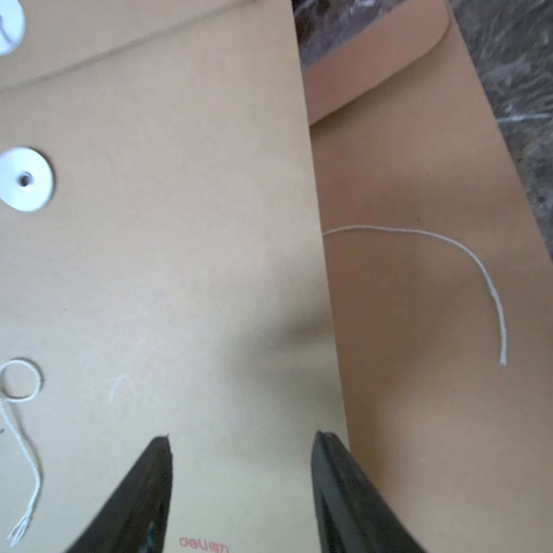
The white disc seen at <21, 169> appears at a camera distance of 13.3 cm.
The left/right displacement of the white disc seen at <21, 169> relative to the tool tip is 9.6 cm left.
